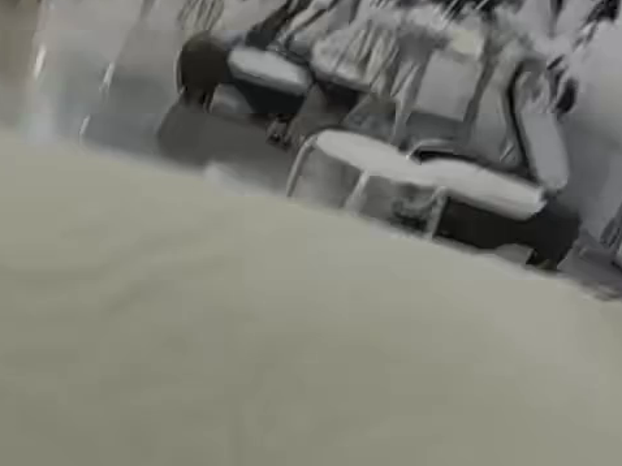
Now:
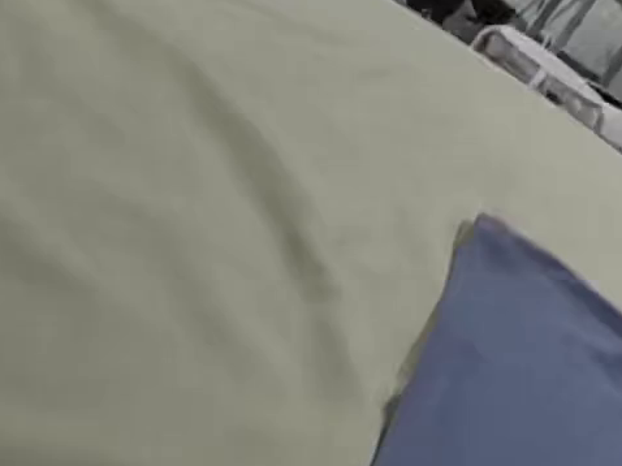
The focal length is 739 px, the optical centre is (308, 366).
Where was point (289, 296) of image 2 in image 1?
out of view
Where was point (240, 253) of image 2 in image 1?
out of view
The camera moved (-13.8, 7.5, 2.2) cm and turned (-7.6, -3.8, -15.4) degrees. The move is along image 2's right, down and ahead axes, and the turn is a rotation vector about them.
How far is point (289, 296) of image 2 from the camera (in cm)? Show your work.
Match in image 1: out of view, so can't triangulate
Depth ≈ 27.9 cm
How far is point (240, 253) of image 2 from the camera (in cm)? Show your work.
Match in image 1: out of view, so can't triangulate
Depth ≈ 28.3 cm
